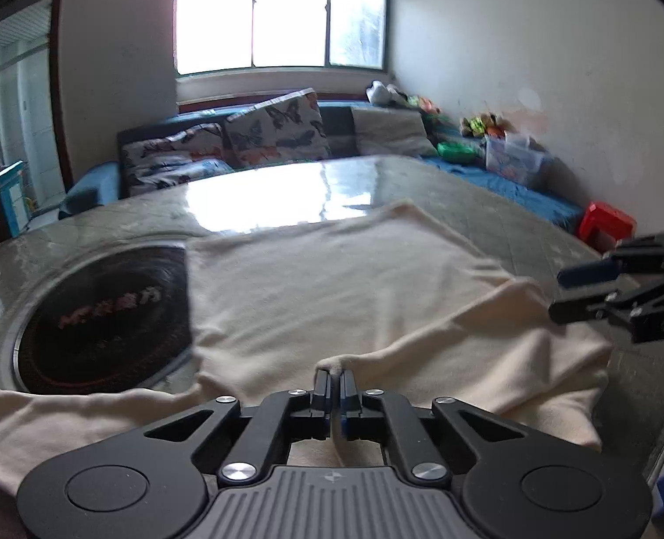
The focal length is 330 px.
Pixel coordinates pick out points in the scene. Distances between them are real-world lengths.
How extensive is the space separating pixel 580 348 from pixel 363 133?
2.226 meters

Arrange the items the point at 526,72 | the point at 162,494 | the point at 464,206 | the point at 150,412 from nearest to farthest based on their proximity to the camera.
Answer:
the point at 162,494, the point at 150,412, the point at 464,206, the point at 526,72

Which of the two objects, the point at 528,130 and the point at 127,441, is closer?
the point at 127,441

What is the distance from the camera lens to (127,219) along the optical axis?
0.422 metres

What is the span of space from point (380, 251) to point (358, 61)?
3204 mm

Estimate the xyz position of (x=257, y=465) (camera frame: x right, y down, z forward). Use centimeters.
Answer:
(-1.6, 4.1, 5.9)

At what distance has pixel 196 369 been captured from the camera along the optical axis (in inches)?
7.82

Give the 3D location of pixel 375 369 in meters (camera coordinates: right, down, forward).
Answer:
(0.025, 0.057, 0.179)

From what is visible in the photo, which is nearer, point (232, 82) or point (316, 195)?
point (316, 195)

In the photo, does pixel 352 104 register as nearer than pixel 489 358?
No

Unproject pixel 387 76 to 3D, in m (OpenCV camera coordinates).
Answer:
(0.551, -1.972, 2.871)

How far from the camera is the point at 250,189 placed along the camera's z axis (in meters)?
0.501

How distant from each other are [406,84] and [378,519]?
3341 millimetres

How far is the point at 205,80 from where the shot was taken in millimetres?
2177

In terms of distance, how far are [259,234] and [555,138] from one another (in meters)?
2.187

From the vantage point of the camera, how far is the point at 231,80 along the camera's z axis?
227.0cm

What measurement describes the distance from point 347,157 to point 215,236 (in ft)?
6.349

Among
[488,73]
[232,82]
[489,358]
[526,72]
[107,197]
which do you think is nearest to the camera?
[489,358]

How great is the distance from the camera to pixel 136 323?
0.236 meters

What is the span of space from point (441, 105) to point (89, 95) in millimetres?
2657

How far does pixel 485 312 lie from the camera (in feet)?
0.739

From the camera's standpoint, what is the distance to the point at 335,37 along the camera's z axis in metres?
2.542

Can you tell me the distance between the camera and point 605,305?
0.154 metres
